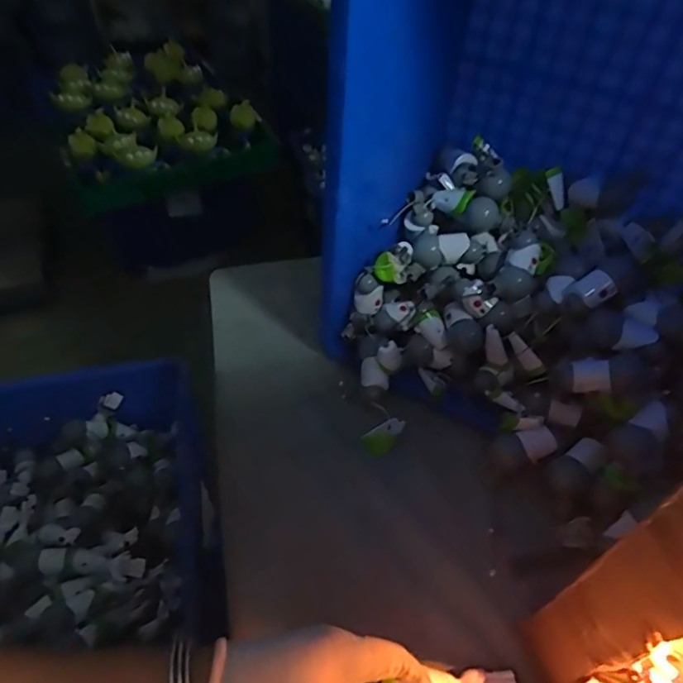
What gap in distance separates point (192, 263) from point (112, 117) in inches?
22.41

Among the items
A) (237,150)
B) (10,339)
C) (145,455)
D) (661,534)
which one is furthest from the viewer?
(10,339)

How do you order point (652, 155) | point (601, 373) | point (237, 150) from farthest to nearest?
point (237, 150), point (652, 155), point (601, 373)

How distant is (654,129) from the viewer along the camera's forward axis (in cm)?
50.9

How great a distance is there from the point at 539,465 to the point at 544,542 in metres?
0.068

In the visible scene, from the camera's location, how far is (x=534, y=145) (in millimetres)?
569

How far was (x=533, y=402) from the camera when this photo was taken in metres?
0.524

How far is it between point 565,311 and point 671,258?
0.375 feet

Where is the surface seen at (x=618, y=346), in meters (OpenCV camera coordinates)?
(0.253, 0.005, 0.489)

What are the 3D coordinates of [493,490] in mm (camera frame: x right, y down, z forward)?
(144, 142, 507)

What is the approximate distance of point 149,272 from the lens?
6.431 feet

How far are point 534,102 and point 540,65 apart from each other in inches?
1.37

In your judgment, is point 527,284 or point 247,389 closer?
point 527,284

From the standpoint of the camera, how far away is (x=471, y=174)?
1.852ft

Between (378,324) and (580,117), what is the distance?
28.7cm

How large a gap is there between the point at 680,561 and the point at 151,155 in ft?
4.862

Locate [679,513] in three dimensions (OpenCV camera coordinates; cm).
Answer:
(15.4, 7.8, 24.3)

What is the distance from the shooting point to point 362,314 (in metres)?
0.582

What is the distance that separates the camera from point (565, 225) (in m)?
0.568

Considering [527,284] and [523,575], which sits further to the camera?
[527,284]

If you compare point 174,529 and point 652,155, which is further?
point 174,529

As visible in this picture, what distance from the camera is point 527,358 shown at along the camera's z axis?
1.687 feet

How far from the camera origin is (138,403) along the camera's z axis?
833 millimetres
